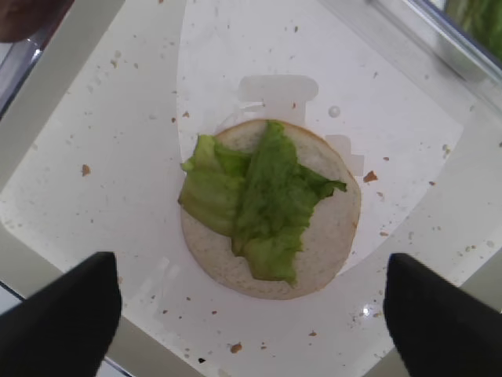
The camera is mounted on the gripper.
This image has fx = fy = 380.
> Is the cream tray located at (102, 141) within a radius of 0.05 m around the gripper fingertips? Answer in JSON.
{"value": false}
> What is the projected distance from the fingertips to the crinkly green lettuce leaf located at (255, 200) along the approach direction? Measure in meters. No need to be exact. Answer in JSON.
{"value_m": 0.07}
